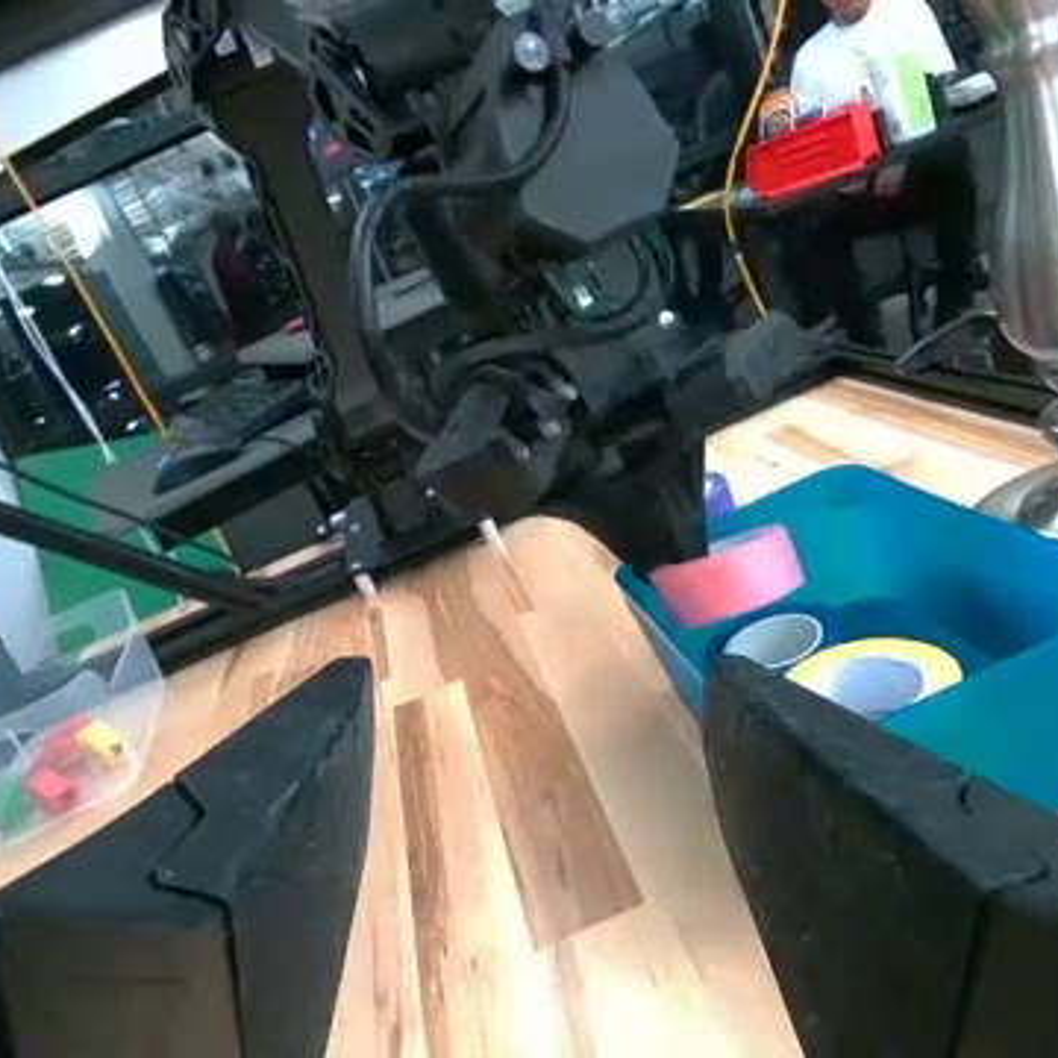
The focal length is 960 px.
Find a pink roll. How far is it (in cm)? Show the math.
Position in the image: (721, 586)
Opposite edges: (664, 606), (795, 554)
Apparent size = √((795 - 664)² + (606 - 554)²) = 141 px
Physical size ≈ 5.8 cm
Depth = focal length · physical size / apparent size = 960 · 5.8 / 141 = 39.5 cm
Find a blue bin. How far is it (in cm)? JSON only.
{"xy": [924, 571], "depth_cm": 42.1}
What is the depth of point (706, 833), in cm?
36.3
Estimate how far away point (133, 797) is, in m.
0.596
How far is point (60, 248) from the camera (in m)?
3.154
